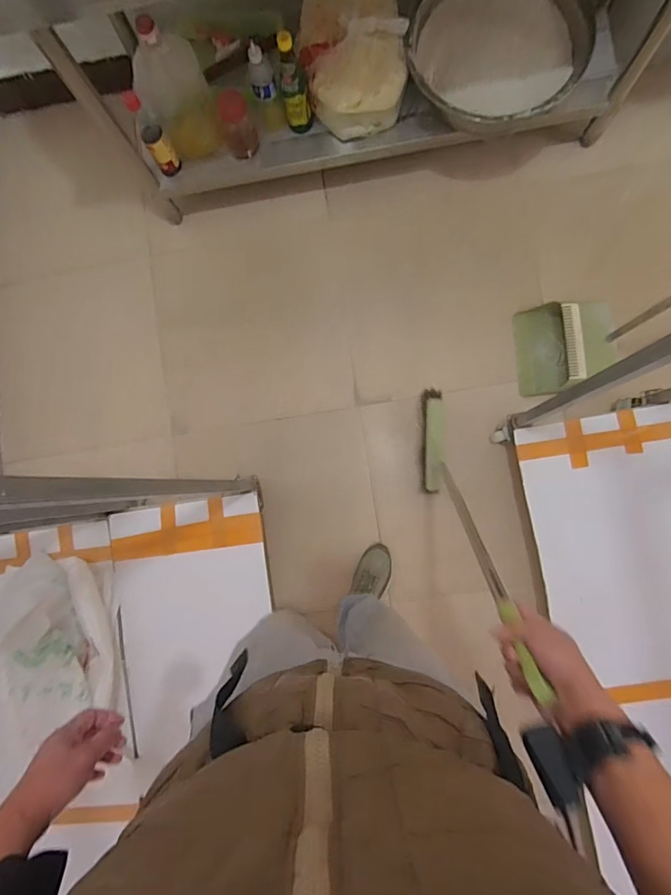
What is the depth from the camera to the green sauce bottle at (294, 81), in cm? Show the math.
Opposite edges: (282, 29), (303, 134)
Physical span across the view ≈ 28.8 cm
Span in the image = √((303 - 282)² + (134 - 29)²) = 107 px
Focal length ≈ 470 px
Distance = focal length · physical span / span in the image = 470 · 28.8 / 107 = 126.5 cm
